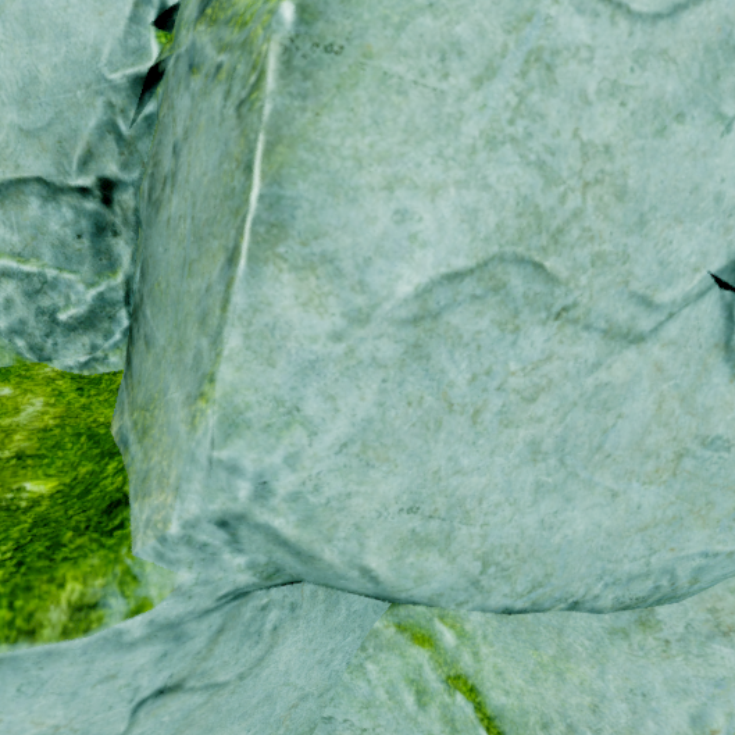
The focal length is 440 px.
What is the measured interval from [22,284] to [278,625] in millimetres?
831

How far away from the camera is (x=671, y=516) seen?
778mm

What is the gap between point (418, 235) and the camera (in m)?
0.53

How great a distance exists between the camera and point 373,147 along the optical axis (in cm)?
51

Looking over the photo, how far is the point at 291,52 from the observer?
1.65 ft

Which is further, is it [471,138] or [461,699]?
[461,699]

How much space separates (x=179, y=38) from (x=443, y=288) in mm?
595

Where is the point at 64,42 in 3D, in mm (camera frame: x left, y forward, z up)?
(528, 753, 564)

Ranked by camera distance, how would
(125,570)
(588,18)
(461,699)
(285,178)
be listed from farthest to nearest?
(461,699), (125,570), (588,18), (285,178)

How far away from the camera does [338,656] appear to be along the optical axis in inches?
37.8

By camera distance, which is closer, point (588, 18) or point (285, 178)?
point (285, 178)

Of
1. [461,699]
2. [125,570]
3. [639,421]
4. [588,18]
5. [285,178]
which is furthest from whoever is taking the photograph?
[461,699]

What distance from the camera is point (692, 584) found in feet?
2.78

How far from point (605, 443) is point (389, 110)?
0.57m

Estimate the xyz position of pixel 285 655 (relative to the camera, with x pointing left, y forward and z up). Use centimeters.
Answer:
(16, 84, -55)

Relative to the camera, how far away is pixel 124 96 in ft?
2.53

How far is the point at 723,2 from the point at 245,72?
0.60m

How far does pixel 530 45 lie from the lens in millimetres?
540

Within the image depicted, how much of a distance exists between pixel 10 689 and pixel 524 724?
3.20ft

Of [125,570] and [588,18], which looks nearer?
[588,18]

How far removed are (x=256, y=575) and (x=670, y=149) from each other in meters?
0.81

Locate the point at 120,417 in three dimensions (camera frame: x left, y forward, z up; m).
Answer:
(0.45, 0.77, -0.09)

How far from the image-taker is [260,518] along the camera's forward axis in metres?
0.56
